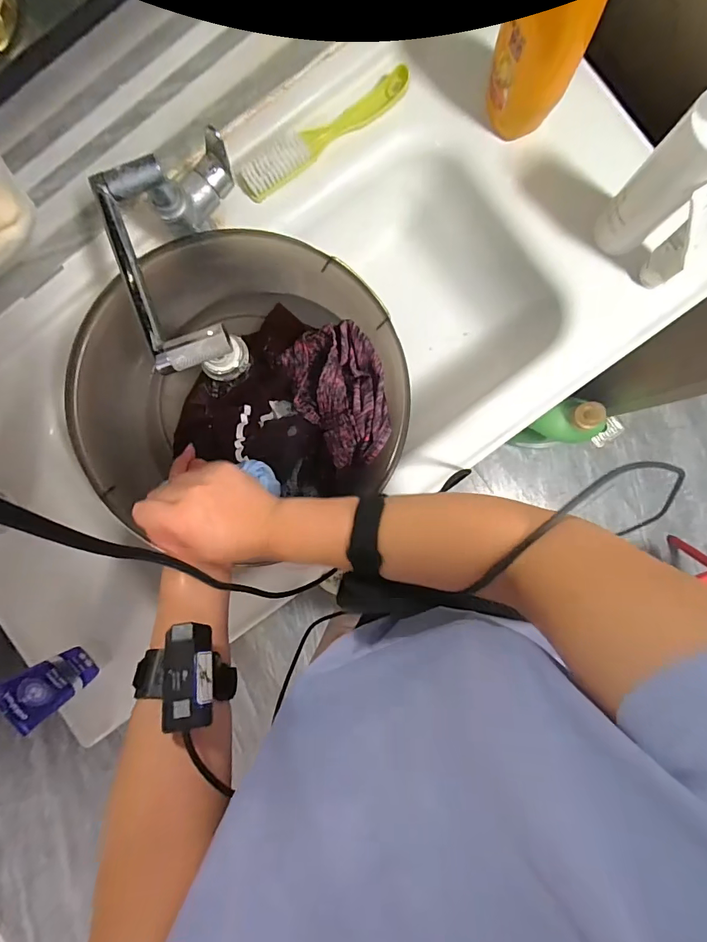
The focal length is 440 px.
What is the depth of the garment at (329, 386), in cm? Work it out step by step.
Edges: (321, 327), (363, 465)
True size across the view ~ 18.1 cm
Size in pixels = sqrt((363 - 321)**2 + (465 - 327)**2) = 144 px
Distance = focal length * true size / size in pixels = 440 * 18.1 / 144 = 55.3 cm
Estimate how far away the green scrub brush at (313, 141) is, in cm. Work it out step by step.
Edges: (241, 188), (408, 72)
True size across the view ~ 25.1 cm
Size in pixels = sqrt((408 - 241)**2 + (188 - 72)**2) = 203 px
Distance = focal length * true size / size in pixels = 440 * 25.1 / 203 = 54.4 cm
